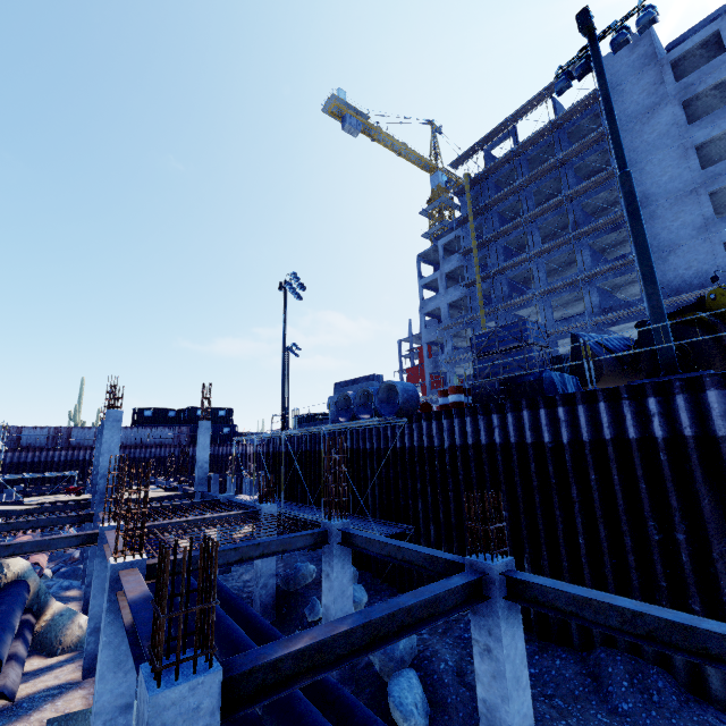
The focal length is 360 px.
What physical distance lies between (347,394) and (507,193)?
1258 inches

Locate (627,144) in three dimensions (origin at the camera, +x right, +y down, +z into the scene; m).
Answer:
(22.32, -18.40, 30.59)

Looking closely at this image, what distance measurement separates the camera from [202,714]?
3.28 metres

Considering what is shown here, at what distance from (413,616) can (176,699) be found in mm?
3173

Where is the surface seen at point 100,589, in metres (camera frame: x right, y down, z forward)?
(-7.61, 6.56, 10.52)

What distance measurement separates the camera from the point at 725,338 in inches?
382

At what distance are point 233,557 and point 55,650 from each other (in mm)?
10215

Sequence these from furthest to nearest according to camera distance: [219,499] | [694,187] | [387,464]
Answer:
[694,187]
[219,499]
[387,464]

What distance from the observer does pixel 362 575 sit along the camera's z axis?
49.2 ft

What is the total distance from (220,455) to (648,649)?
4550cm

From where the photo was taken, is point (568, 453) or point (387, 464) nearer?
point (568, 453)

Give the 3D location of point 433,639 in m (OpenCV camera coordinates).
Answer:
(2.03, 7.92, 10.41)

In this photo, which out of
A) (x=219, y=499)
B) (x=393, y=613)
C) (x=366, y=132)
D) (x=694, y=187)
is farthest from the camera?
(x=366, y=132)

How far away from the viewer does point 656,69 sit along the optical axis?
29531 millimetres

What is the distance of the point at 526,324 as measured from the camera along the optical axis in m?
11.7

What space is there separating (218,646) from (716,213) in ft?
140

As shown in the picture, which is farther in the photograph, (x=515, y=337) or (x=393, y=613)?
(x=515, y=337)

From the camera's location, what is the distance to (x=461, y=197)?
147 feet

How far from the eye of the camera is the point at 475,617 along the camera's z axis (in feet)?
20.4

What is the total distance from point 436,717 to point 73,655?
12.0 meters

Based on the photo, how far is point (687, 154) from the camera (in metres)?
27.3

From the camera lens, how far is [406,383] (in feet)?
53.6
